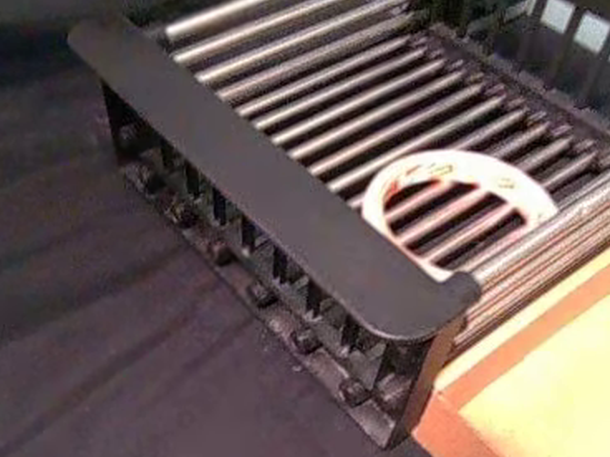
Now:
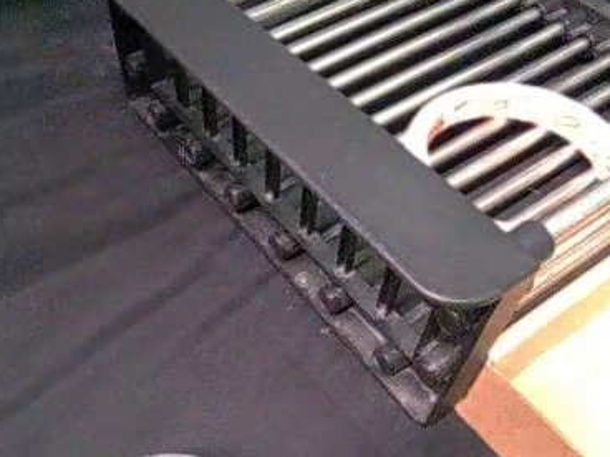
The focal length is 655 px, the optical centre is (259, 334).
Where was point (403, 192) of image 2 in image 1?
[355, 249]
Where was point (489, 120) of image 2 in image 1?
[437, 182]
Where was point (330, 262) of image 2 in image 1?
[300, 308]
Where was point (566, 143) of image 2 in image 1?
[503, 202]
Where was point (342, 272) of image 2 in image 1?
[310, 317]
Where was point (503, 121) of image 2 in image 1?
[448, 184]
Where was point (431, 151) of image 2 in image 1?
[387, 210]
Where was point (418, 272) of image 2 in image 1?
[368, 315]
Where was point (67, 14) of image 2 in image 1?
[61, 89]
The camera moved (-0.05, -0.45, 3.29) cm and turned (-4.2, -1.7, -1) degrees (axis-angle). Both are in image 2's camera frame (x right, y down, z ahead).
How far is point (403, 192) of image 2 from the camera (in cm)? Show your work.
In image 1: (355, 249)
Lens distortion: small
Corrected for the turn = (355, 249) rotated by (4.2, 1.7, 1) degrees = (378, 201)
Parallax in x = 378 - 403 = -25 px
Pixels from centre = 378 - 259 = 119 px
Depth = (focal length · move right - pixels from centre · move ahead) / parallax = (655 · (-0.05) - 119 · 3.29) / (-25) = (-32.75 - 391.51) / (-25) = -424.26 / (-25) = 17.0 cm
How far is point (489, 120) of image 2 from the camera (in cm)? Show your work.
In image 1: (437, 182)
Lens distortion: small
Corrected for the turn = (437, 182) rotated by (4.2, 1.7, 1) degrees = (465, 132)
Parallax in x = 465 - 489 = -24 px
Pixels from centre = 465 - 259 = 206 px
Depth = (focal length · move right - pixels from centre · move ahead) / parallax = (655 · (-0.05) - 206 · 3.29) / (-24) = (-32.75 - 677.74) / (-24) = -710.49 / (-24) = 29.6 cm
